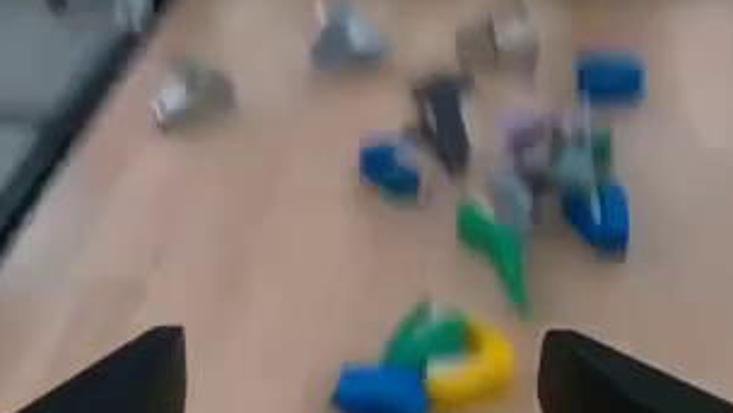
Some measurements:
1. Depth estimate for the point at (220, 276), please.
15.8 in.
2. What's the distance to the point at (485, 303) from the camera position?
14.9 in.
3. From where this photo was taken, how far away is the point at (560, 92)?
20.1 in.
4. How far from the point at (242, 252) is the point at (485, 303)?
5.1 in.
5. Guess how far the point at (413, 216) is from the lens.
16.8 in.
